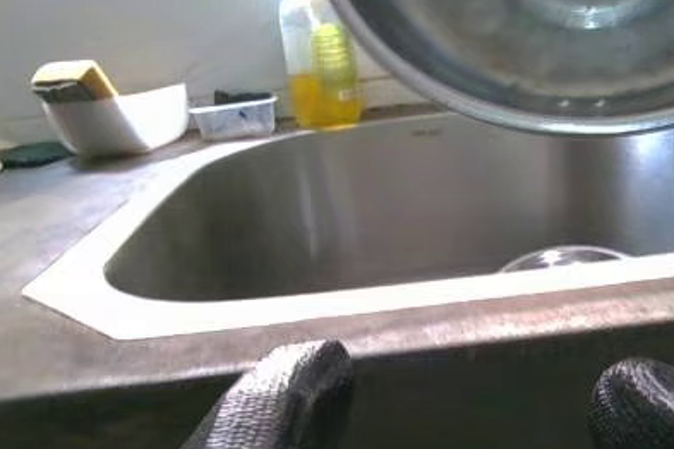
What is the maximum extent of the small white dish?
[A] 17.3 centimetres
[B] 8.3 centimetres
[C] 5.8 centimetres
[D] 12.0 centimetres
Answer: D
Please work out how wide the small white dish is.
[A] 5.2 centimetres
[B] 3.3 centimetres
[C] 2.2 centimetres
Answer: A
